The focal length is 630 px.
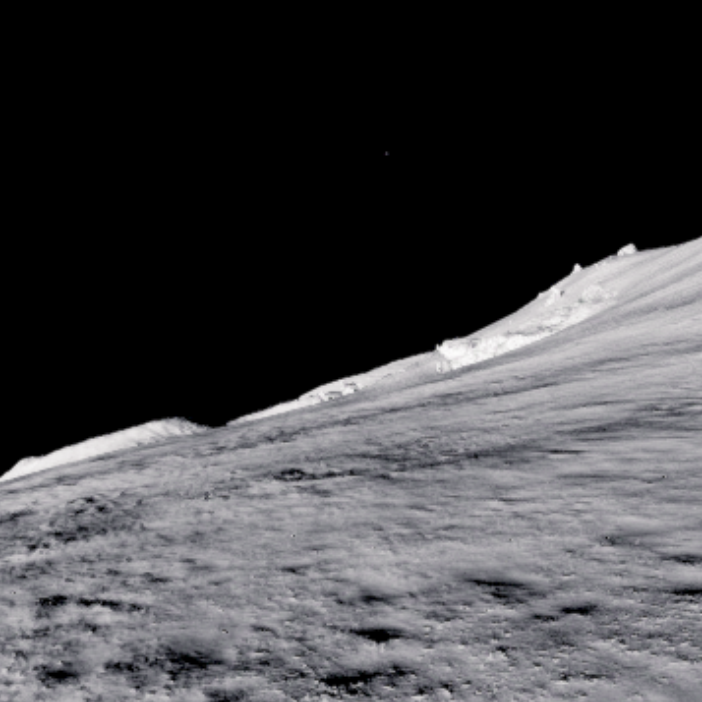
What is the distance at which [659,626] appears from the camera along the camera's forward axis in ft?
22.2

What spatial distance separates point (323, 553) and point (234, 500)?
7444 mm

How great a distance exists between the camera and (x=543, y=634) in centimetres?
693

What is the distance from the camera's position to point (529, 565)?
9016 mm

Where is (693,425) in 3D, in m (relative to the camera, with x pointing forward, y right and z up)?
(16.73, 8.59, -1.99)

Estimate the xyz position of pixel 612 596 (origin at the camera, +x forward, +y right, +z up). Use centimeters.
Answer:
(762, 305, -294)

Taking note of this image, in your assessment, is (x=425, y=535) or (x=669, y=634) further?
(x=425, y=535)

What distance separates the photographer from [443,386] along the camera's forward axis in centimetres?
4423

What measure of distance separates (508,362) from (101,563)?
1604 inches

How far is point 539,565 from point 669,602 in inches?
76.3

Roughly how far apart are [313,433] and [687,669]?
89.0 feet

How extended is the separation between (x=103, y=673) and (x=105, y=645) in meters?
0.97

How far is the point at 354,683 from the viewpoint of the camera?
6.44 meters

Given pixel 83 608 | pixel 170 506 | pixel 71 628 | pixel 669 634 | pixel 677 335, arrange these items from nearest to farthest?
pixel 669 634
pixel 71 628
pixel 83 608
pixel 170 506
pixel 677 335

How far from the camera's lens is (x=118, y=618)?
9532 mm

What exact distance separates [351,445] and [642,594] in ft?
58.1

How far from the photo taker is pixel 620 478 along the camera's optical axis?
12.9m

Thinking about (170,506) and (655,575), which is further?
(170,506)

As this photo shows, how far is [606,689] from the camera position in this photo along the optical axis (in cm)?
573

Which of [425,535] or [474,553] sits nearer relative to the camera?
[474,553]

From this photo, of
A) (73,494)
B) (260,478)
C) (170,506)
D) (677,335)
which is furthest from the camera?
(677,335)

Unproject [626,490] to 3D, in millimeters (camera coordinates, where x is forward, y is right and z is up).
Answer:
(11994, 5011, -2638)

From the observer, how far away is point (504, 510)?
12.0 meters
